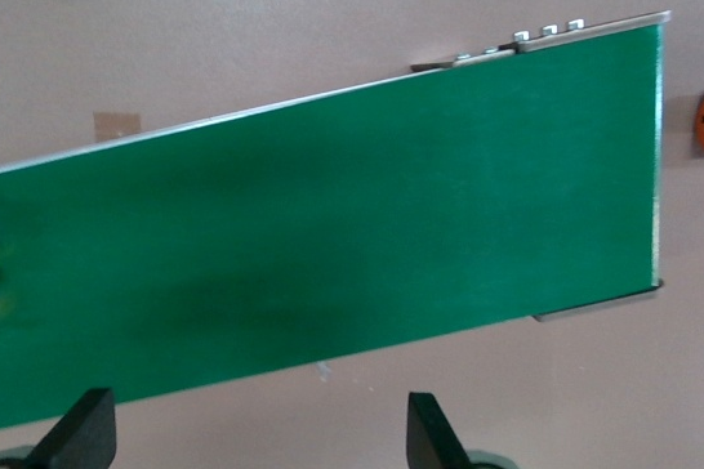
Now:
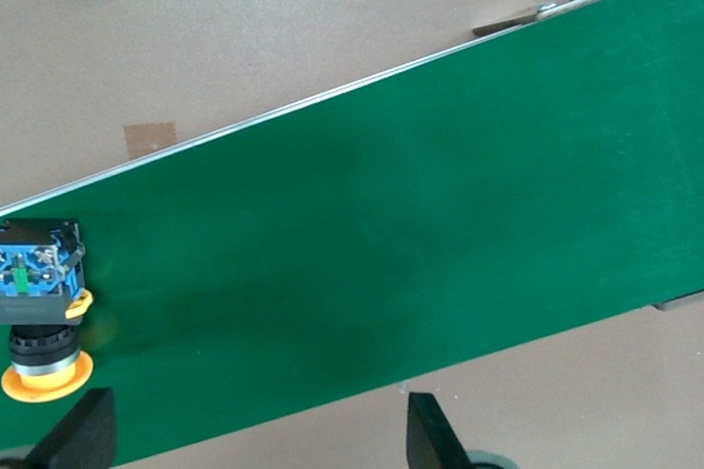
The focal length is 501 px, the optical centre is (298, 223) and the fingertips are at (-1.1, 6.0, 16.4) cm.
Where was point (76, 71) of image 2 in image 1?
[55, 58]
